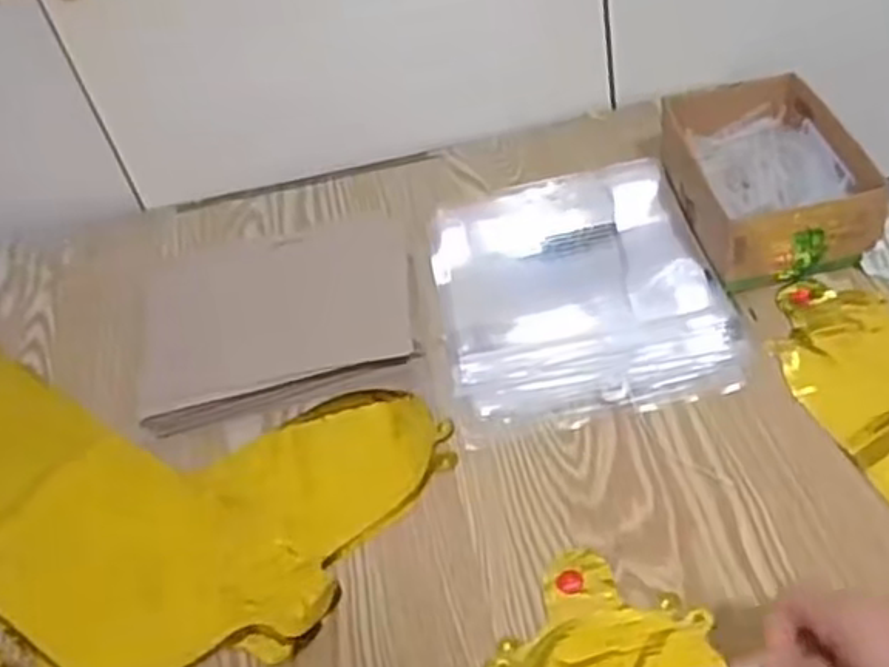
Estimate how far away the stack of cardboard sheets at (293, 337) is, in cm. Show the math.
Edges: (140, 354), (410, 299)
Real size: about 21.0 cm
Apparent size = sqrt((410 - 140)^2 + (354 - 299)^2) = 276 px
Focal length: about 920 px
Depth = focal length * real size / apparent size = 920 * 21.0 / 276 = 70.0 cm
